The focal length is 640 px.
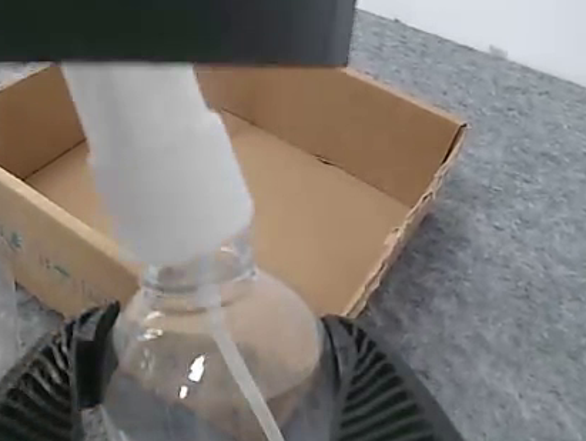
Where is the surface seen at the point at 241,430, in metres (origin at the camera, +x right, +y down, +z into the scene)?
(-0.008, 0.034, 0.104)

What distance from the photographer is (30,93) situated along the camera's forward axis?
0.830 ft

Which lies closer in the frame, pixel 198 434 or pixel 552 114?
pixel 198 434

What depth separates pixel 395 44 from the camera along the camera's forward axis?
0.434m

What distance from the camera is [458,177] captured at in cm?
34.3

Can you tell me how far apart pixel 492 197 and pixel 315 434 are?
25.3 cm

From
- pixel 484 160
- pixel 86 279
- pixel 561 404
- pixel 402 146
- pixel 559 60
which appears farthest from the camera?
pixel 559 60

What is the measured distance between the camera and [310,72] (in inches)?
11.77

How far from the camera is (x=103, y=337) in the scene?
4.53 inches

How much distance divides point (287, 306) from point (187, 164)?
3.4 cm

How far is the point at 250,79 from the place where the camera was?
12.49 inches

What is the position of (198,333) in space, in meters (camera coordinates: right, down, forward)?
(-0.015, 0.018, 0.103)

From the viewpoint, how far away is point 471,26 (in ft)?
1.457

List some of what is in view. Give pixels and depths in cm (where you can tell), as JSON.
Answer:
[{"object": "clear plastic bottle", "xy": [191, 401]}, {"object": "open brown cardboard box", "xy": [341, 122], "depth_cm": 30.6}]

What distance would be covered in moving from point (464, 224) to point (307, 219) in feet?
0.260

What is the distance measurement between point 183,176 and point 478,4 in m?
0.394

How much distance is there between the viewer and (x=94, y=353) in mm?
111

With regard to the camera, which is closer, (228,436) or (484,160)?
(228,436)
